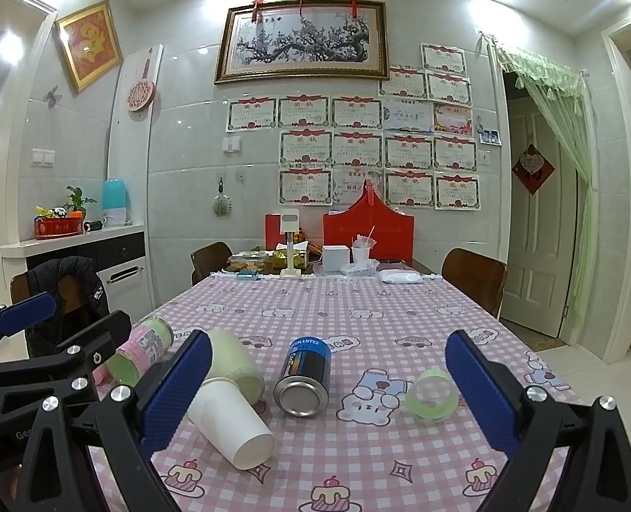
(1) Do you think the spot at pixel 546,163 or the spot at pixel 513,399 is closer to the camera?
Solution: The spot at pixel 513,399
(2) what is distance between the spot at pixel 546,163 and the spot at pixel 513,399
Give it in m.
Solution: 2.54 meters
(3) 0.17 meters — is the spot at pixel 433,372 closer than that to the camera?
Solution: No
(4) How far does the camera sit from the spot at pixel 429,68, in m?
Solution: 1.32 meters
